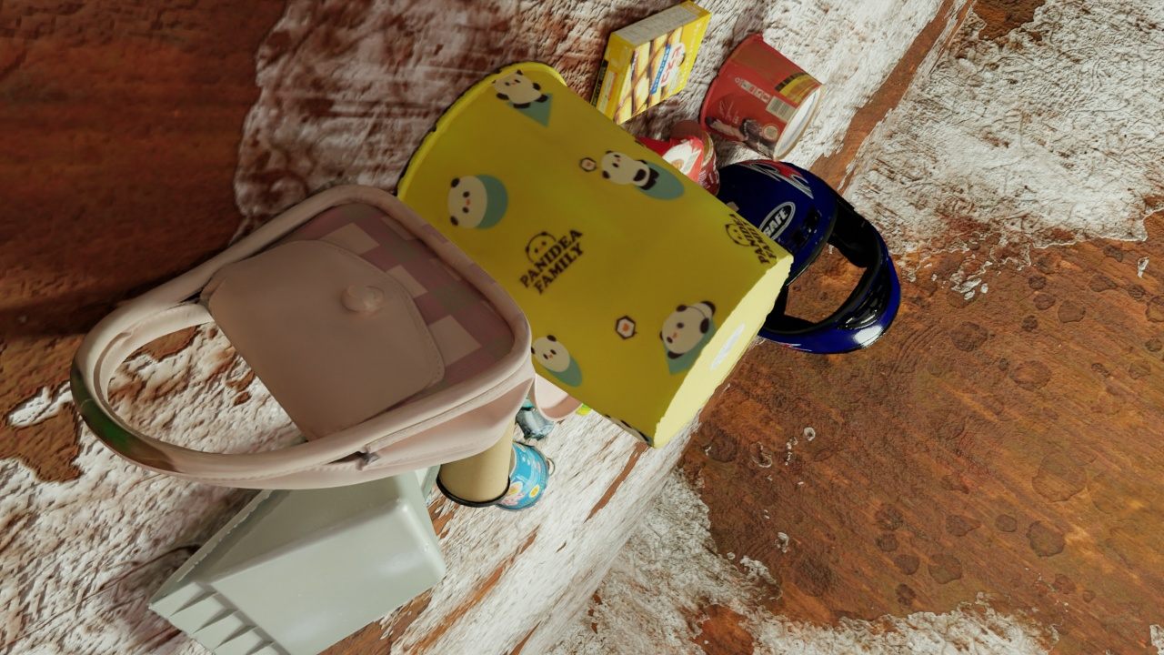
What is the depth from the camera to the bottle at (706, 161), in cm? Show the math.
Edge pixels: (675, 123), (716, 193)
True size across the line of sight ~ 10.3 cm
Size in pixels = sqrt((716 - 675)**2 + (193 - 123)**2) = 81 px
Focal length ~ 830 px
Distance = focal length * true size / size in pixels = 830 * 10.3 / 81 = 105.5 cm
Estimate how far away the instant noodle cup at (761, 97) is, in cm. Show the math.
Edge pixels: (783, 55), (726, 139)
True size across the line of sight ~ 12.9 cm
Size in pixels = sqrt((783 - 726)**2 + (139 - 55)**2) = 102 px
Distance = focal length * true size / size in pixels = 830 * 12.9 / 102 = 105.0 cm
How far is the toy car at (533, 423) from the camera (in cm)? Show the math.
Edge pixels: (516, 423), (555, 423)
True size across the line of sight ~ 5.5 cm
Size in pixels = 555 - 516 = 39 px
Distance = focal length * true size / size in pixels = 830 * 5.5 / 39 = 117.1 cm
